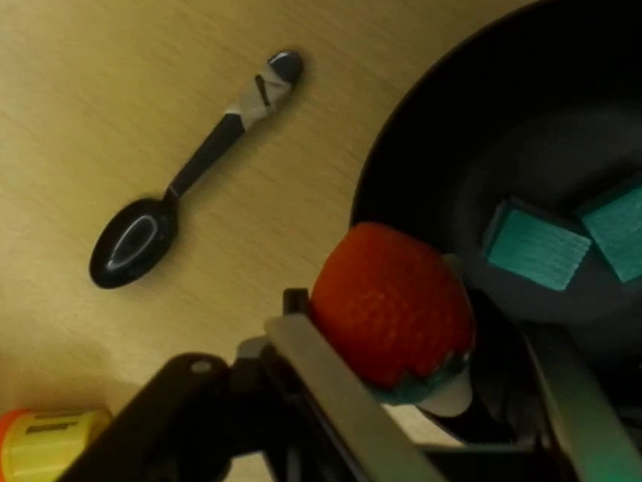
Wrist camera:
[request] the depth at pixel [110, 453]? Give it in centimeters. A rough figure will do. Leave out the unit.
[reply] 9
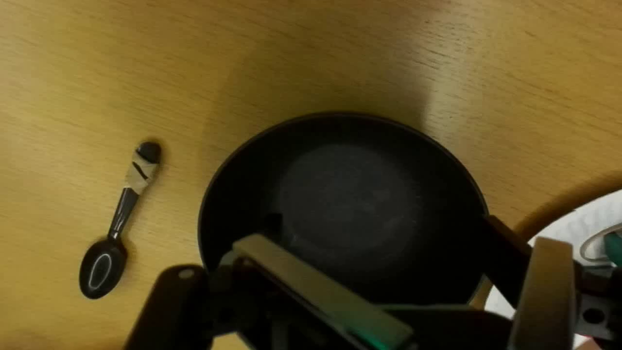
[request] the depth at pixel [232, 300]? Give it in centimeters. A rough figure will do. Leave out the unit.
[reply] 11
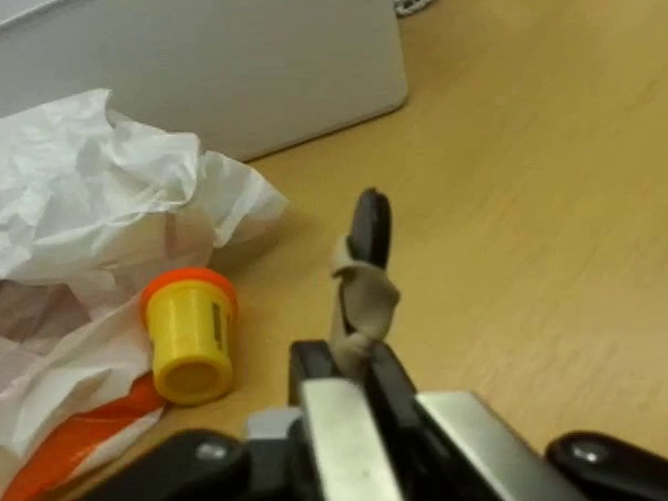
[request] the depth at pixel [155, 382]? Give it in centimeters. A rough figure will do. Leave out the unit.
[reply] 37
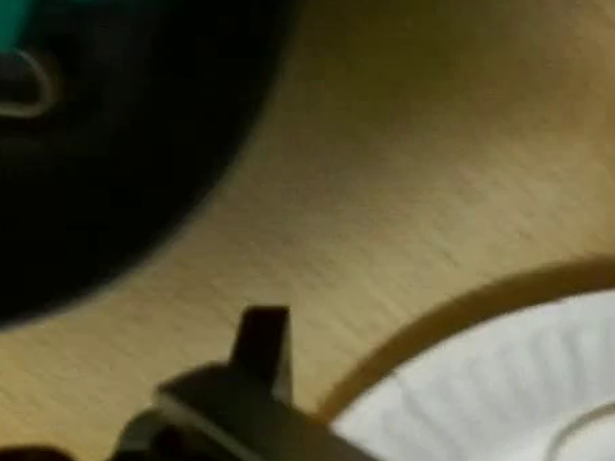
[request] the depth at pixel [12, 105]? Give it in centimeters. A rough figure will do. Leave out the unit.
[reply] 26
